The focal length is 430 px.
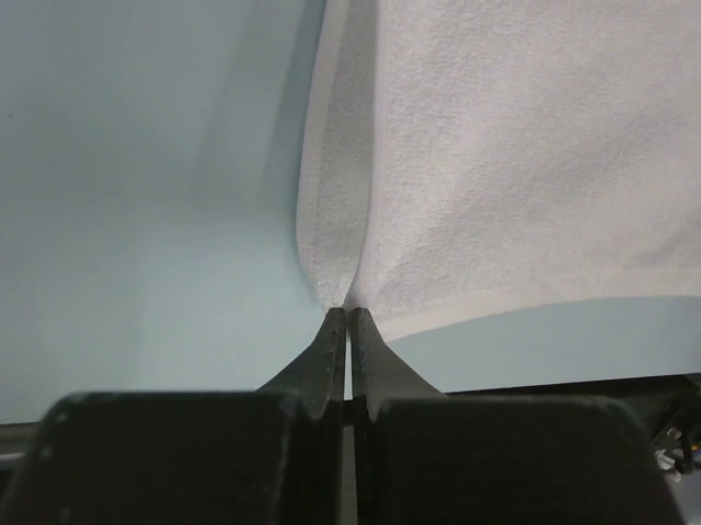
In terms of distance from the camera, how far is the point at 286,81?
0.514 feet

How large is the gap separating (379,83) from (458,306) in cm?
12.8

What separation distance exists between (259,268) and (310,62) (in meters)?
0.089

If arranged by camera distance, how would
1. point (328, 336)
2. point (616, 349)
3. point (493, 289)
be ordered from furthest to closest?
point (616, 349), point (493, 289), point (328, 336)

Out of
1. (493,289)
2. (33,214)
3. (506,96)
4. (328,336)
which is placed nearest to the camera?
(328,336)

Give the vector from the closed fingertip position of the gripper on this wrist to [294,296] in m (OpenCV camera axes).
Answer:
(-0.028, -0.003, 0.056)

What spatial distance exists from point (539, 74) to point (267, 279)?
0.491ft

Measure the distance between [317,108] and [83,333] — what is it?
0.136 m

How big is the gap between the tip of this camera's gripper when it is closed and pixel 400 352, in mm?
99

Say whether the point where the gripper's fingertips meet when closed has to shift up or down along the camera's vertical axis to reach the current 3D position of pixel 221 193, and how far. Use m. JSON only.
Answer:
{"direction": "up", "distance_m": 0.048}

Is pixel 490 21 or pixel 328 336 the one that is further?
pixel 490 21

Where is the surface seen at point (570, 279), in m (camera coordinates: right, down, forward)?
(0.127, 0.007, 0.252)

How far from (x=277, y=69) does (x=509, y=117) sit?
0.102 metres

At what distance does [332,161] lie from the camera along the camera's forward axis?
0.173m

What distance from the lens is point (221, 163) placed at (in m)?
0.165

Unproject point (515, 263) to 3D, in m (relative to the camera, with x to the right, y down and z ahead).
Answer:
(0.087, -0.002, 0.233)

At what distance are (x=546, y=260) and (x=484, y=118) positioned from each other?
0.097m

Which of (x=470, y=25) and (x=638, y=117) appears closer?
(x=470, y=25)

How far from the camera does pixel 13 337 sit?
0.169m

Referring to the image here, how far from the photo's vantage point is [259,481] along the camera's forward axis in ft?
0.096

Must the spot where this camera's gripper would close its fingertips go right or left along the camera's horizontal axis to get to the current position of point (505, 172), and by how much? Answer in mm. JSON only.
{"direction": "right", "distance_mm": 72}

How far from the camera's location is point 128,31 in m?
0.134

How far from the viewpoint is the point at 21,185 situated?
0.465ft

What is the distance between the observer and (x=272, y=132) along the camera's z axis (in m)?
0.165

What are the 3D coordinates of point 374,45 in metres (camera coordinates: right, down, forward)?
(0.006, -0.082, 0.156)

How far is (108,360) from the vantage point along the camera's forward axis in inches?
7.44
